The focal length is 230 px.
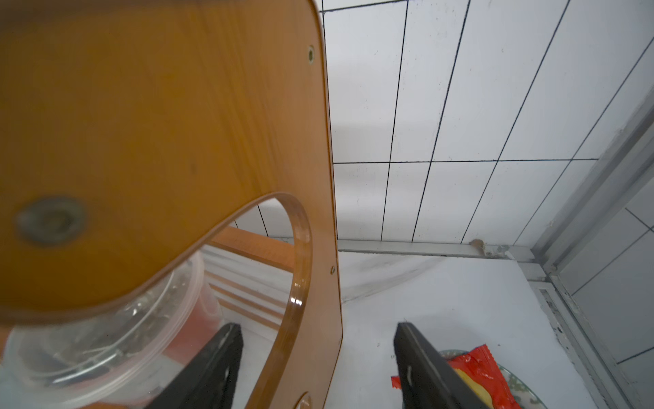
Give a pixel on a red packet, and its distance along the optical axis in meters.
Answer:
(477, 375), 0.196 meters

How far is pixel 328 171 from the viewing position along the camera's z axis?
0.14 metres

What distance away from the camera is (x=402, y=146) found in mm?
295

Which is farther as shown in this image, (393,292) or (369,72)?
(393,292)

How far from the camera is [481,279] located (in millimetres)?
319

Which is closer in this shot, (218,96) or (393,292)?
(218,96)

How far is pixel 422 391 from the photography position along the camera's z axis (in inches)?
2.55

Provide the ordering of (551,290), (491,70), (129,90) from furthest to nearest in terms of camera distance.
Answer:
1. (551,290)
2. (491,70)
3. (129,90)

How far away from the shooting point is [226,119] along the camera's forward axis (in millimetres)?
67

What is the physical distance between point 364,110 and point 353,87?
0.03m

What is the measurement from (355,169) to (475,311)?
9.05 inches

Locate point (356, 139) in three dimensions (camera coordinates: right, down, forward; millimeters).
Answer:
(48, -79, 297)

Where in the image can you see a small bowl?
(512, 382)

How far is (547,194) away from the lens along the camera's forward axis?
0.31 meters

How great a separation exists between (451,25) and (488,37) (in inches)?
1.45

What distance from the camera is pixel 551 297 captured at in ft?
1.02

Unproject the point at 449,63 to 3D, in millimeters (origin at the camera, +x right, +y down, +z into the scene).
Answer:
(133, -134, 232)

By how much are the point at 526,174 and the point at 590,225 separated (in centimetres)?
10.1

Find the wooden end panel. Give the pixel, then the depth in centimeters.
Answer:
(158,123), 5.2 centimeters

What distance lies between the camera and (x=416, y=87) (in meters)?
0.25
